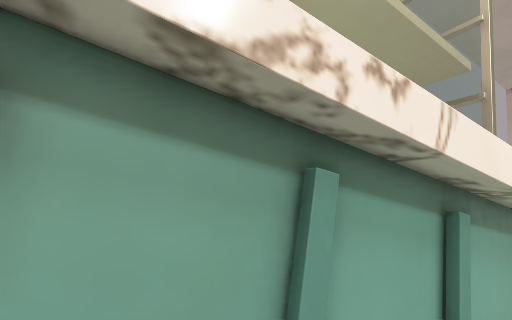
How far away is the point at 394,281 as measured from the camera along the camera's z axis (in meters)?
0.35

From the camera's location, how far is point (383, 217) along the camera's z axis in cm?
35.8

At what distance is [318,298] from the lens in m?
0.26

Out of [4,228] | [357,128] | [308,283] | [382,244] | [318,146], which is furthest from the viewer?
[382,244]

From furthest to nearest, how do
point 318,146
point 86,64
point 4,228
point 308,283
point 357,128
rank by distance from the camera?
point 318,146
point 357,128
point 308,283
point 86,64
point 4,228

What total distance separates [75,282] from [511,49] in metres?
4.88

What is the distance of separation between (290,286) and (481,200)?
47.2 centimetres

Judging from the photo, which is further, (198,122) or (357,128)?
(357,128)

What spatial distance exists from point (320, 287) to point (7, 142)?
283 millimetres

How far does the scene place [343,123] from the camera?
0.28m

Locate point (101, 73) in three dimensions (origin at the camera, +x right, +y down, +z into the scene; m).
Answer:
(-0.123, -0.069, 0.208)

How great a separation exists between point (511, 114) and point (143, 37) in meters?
5.58

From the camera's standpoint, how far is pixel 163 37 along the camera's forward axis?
0.19 meters

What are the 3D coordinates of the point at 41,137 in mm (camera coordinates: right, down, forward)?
(-152, -16, 185)

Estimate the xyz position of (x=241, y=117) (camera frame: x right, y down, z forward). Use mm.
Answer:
(-15, -43, 266)

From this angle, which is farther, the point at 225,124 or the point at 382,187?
the point at 382,187

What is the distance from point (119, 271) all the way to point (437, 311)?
451 millimetres

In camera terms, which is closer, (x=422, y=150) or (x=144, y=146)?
(x=144, y=146)

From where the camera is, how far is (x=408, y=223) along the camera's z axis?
385mm

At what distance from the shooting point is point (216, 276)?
23.6cm

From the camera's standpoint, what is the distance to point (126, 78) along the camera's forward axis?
0.22m

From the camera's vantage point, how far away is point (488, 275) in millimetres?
488

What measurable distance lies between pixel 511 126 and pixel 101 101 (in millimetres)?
5533
